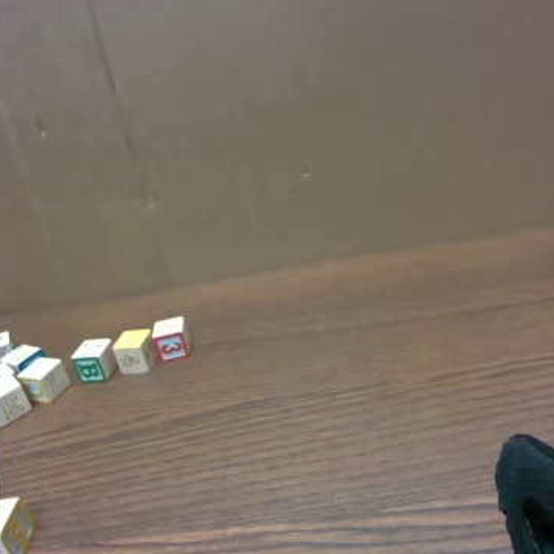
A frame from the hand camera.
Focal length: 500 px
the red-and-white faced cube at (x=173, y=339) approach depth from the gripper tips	33.9cm
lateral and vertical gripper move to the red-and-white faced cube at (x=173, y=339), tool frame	left 8.5cm / down 18.4cm
